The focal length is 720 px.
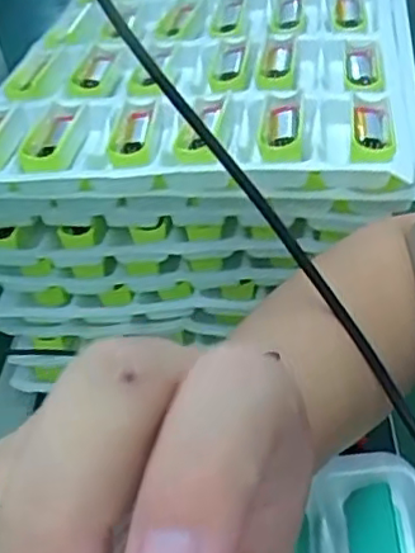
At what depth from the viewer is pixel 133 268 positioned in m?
0.55

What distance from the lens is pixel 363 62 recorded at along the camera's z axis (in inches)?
22.64

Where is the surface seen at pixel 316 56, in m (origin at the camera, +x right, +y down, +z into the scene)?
(0.089, -0.179, 0.596)

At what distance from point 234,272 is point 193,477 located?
428 mm

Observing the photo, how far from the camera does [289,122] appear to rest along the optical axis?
0.49 meters

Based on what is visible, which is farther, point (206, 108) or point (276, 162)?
point (206, 108)

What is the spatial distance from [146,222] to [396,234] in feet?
0.66

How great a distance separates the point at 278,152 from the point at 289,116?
0.06 meters

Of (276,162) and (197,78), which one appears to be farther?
(197,78)

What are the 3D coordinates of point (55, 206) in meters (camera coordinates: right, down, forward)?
(-0.107, -0.049, 0.514)

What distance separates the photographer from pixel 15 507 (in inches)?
4.38

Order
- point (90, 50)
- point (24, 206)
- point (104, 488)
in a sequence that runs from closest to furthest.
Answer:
point (104, 488), point (24, 206), point (90, 50)

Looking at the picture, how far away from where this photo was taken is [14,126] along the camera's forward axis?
547 millimetres

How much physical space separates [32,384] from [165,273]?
16.6 cm

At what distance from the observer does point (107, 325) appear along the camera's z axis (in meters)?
0.58

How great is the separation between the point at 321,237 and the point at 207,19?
285mm

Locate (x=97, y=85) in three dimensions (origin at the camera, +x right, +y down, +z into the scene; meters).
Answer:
(-0.086, -0.148, 0.572)

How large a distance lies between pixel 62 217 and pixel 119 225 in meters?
0.04

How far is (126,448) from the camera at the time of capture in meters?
0.12

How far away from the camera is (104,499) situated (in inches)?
4.42

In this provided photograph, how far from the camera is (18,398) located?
619 millimetres

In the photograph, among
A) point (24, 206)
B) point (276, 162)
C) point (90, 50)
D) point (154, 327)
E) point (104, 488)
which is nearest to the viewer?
point (104, 488)
